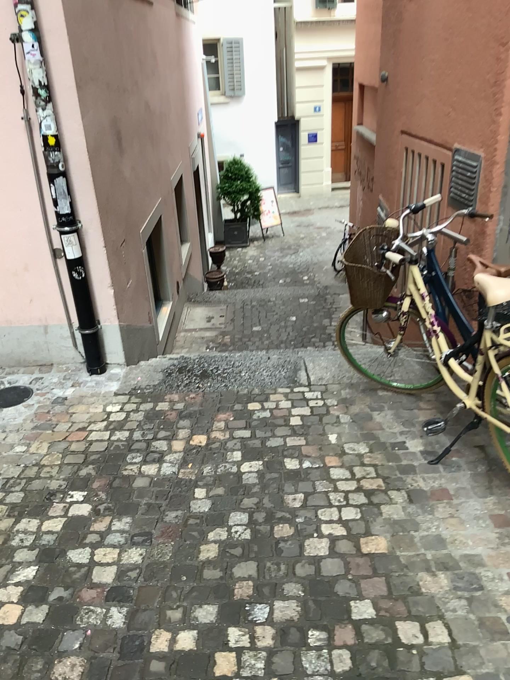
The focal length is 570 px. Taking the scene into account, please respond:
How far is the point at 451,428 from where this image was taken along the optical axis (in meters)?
2.85

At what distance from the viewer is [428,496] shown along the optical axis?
8.14ft

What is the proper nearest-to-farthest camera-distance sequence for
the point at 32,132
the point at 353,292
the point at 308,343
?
the point at 353,292, the point at 32,132, the point at 308,343

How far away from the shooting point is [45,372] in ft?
12.7

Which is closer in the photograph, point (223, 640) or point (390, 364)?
point (223, 640)

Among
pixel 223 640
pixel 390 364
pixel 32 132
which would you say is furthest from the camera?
pixel 390 364

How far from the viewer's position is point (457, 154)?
3404 mm

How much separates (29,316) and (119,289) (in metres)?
0.65

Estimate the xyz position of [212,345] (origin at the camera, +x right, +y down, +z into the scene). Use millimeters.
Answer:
(-340, 105, 4641)

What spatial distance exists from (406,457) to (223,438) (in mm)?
964

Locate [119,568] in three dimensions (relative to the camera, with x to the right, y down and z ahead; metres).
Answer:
(-0.52, 0.91, 2.18)

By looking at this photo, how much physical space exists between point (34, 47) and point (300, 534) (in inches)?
111

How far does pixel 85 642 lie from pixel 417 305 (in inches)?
80.3

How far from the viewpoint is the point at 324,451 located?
288cm

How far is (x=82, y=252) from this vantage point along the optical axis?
3.55 meters

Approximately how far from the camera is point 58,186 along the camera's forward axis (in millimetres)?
3324

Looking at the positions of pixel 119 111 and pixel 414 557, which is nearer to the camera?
pixel 414 557

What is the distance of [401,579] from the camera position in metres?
2.05

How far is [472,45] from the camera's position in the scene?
3.11 metres

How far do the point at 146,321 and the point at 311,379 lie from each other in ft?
5.54

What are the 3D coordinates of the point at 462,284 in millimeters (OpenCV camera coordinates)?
(1230, -285, 3336)

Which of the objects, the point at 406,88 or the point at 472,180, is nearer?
the point at 472,180

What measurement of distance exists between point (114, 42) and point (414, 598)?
3.72 metres
